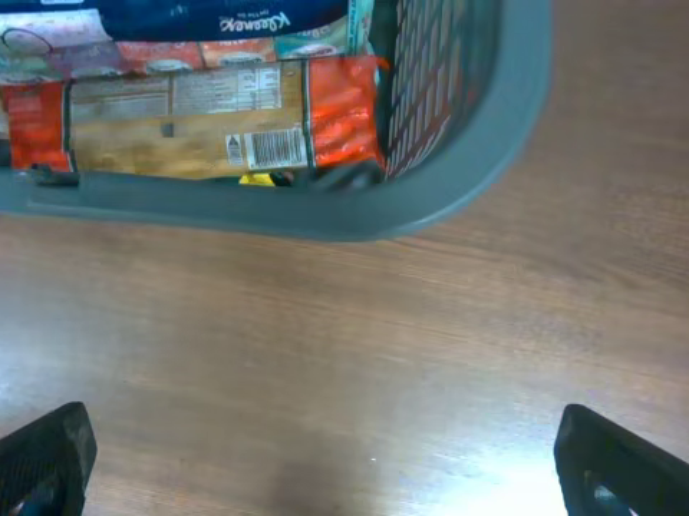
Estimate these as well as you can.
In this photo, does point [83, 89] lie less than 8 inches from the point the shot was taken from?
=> No
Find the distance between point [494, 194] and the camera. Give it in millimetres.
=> 434
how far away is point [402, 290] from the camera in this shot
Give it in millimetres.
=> 429
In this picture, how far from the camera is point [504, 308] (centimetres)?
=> 42.6
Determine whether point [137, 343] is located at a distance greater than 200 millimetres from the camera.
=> Yes
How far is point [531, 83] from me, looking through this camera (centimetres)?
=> 15.7
